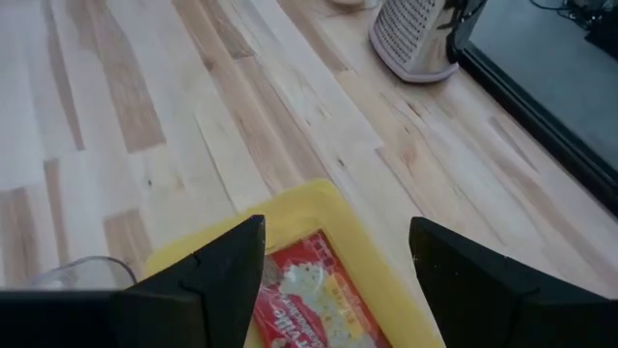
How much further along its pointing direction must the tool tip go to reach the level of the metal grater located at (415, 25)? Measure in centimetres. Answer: 39.3 cm
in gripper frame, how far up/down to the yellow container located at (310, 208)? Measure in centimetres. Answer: Down: 10.4 cm
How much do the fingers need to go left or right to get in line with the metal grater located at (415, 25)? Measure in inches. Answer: Right: 5.5 in
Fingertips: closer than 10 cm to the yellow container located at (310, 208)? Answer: No
